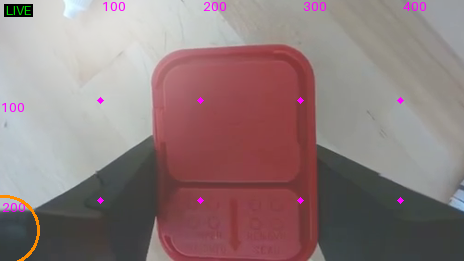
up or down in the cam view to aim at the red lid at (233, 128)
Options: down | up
up
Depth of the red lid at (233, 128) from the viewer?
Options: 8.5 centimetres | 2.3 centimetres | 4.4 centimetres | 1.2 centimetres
8.5 centimetres
